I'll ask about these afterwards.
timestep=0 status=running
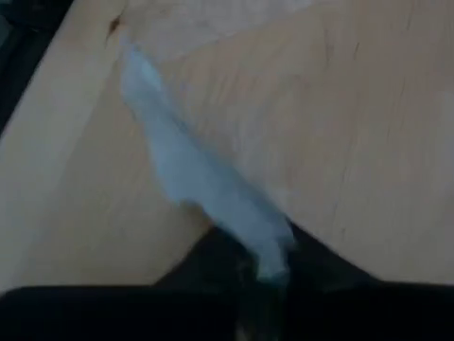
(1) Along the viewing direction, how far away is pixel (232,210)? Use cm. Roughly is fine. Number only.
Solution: 8
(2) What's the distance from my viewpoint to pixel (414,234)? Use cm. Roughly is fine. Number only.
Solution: 8
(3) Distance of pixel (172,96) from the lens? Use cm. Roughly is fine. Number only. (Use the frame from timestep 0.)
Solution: 9
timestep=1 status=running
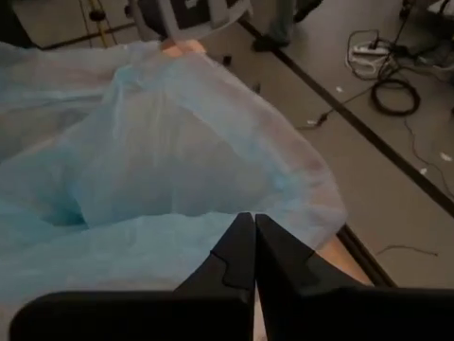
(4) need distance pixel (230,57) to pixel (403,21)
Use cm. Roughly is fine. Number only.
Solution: 147
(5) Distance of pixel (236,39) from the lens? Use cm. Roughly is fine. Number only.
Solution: 245
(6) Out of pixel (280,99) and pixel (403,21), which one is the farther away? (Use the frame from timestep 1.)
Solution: pixel (403,21)
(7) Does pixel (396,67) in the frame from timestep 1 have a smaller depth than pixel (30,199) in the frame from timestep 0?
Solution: no
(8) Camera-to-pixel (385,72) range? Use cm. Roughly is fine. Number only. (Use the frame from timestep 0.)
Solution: 9
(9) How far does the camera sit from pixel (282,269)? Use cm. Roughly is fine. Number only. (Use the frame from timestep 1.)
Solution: 7
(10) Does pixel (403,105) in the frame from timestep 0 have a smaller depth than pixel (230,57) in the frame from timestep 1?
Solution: yes
